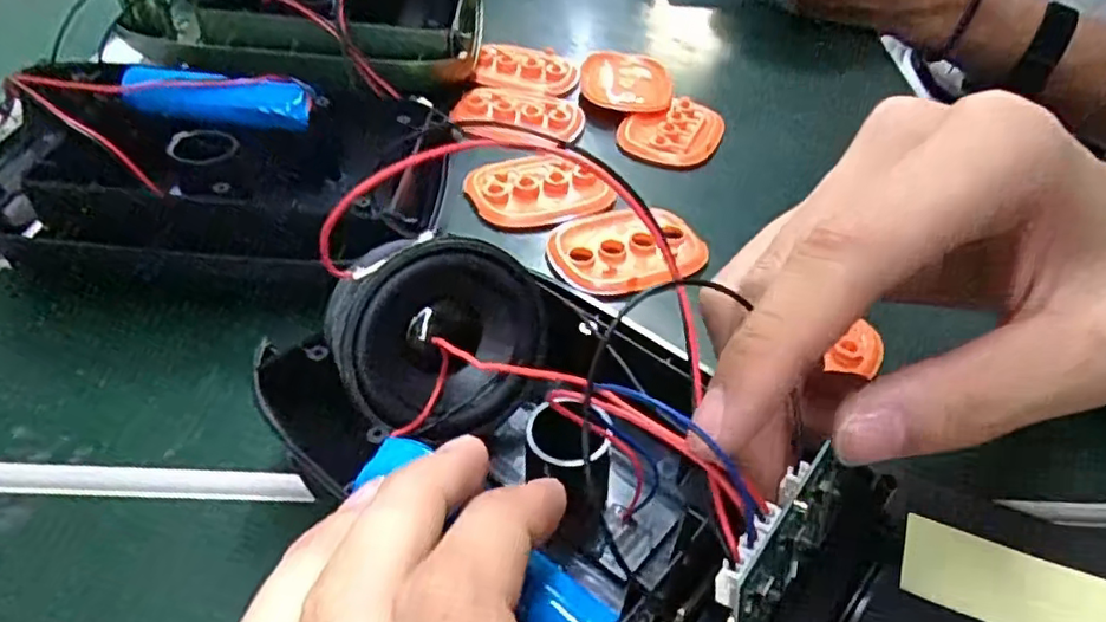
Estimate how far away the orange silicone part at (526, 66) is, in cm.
39.3
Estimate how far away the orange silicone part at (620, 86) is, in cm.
39.6
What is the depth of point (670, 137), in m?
0.36
